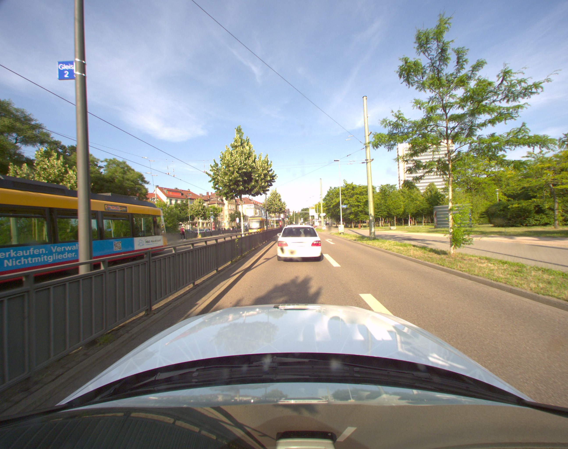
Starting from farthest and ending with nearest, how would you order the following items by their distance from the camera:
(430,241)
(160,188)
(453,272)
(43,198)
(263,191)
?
1. (160,188)
2. (430,241)
3. (263,191)
4. (43,198)
5. (453,272)

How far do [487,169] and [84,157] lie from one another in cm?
4665

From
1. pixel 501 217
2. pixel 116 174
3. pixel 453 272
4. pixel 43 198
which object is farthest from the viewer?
pixel 116 174

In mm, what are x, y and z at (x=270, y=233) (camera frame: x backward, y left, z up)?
(-18949, 1602, -889)

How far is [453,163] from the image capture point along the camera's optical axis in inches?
308

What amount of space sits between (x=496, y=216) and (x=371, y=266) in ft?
81.2

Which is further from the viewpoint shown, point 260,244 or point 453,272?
point 260,244

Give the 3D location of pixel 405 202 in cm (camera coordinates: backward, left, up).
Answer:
(-4750, -2625, 464)

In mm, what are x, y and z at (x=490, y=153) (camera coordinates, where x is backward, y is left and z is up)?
(-7202, -6848, 2322)

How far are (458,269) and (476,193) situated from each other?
120 ft

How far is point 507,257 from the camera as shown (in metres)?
7.20

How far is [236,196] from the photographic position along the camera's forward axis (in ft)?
40.6

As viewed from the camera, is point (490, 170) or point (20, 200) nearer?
point (20, 200)

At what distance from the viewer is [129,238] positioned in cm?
1075

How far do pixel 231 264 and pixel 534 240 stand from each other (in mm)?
14760

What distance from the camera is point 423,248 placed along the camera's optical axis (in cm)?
1005

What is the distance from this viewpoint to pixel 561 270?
513 cm

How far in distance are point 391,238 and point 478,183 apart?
109 feet

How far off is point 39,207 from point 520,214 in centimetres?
3425

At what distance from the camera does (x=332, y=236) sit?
24649 mm

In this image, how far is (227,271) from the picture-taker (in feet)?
20.9

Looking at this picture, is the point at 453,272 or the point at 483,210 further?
the point at 483,210

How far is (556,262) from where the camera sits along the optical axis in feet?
19.5
